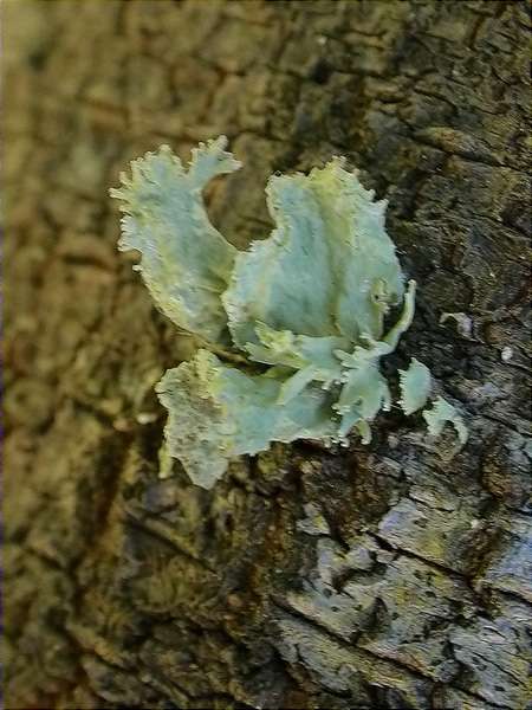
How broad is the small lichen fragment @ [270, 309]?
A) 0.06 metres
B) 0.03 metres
B
